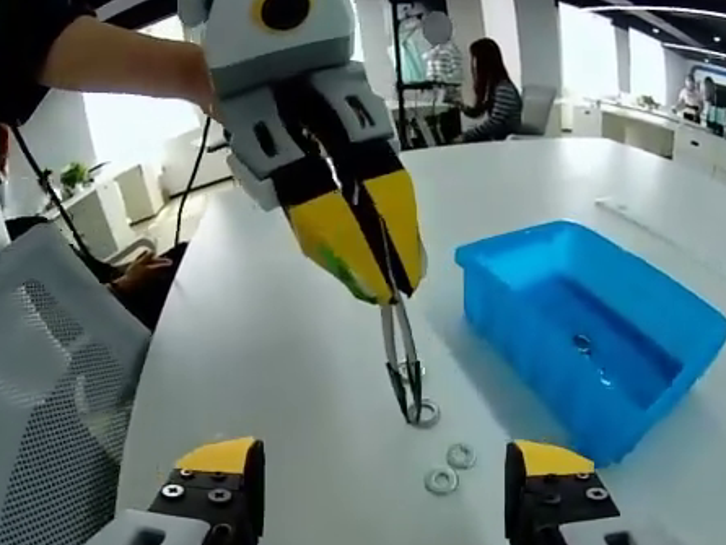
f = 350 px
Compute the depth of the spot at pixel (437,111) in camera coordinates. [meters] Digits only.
2.133
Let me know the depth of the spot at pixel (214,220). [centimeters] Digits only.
54.4
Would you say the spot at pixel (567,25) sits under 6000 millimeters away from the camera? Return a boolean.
True
